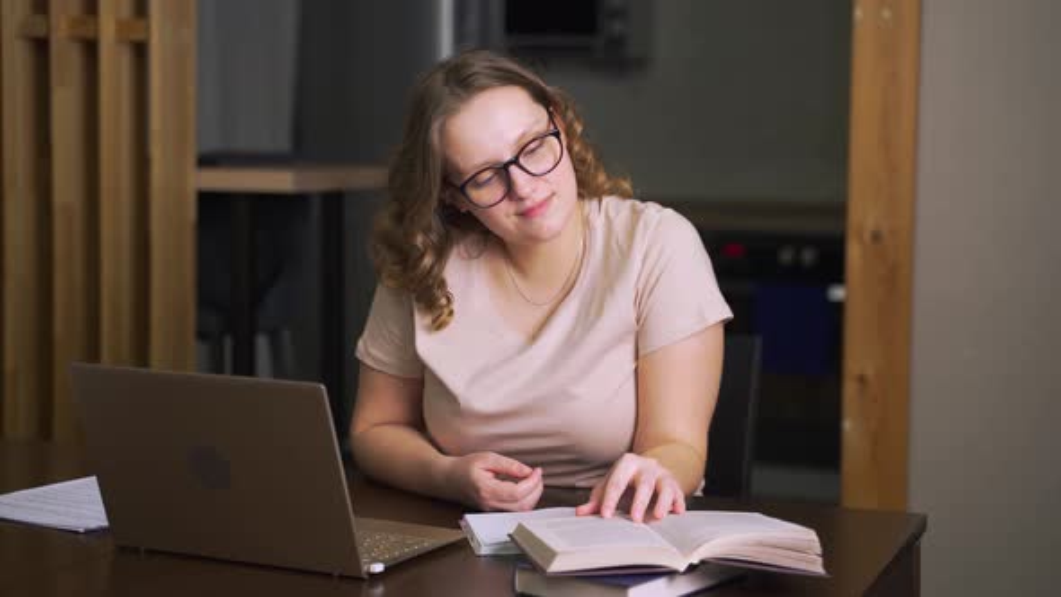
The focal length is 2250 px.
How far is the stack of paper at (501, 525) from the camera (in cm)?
216.3
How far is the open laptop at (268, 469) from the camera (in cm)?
207.4
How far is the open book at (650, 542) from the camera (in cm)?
200.0
